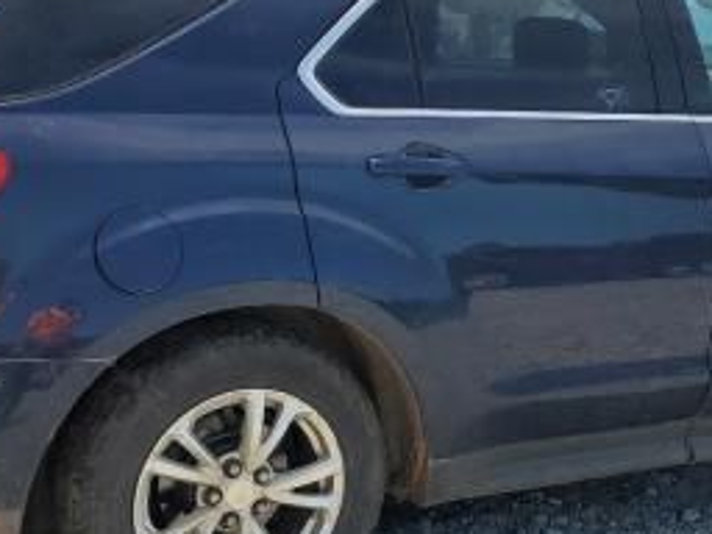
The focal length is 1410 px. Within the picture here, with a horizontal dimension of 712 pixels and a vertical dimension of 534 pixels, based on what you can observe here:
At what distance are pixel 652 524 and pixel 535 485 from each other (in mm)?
674

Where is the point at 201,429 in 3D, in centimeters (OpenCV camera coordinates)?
(-34, 36, 316)

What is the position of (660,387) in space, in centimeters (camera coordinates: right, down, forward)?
(79, 31, 363)

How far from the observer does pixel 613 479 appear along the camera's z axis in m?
4.32

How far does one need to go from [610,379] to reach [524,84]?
2.55 ft

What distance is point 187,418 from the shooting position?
10.1ft

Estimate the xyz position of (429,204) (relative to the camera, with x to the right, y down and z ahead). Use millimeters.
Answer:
(171, -144, 3245)

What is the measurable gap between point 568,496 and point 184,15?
194 centimetres

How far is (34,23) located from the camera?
119 inches

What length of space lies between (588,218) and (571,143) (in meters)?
0.19

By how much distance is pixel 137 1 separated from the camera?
3.12 metres

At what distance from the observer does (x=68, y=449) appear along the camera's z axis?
3.09m

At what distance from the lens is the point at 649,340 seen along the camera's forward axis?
3574 millimetres

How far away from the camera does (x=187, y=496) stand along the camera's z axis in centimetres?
320

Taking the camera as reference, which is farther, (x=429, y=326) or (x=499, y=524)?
(x=499, y=524)

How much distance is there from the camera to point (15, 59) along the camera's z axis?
2.99 m

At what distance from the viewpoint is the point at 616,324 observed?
3.51 metres

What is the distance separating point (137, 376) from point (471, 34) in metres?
1.16

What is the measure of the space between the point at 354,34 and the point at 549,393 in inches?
39.4

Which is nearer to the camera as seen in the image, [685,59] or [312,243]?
[312,243]
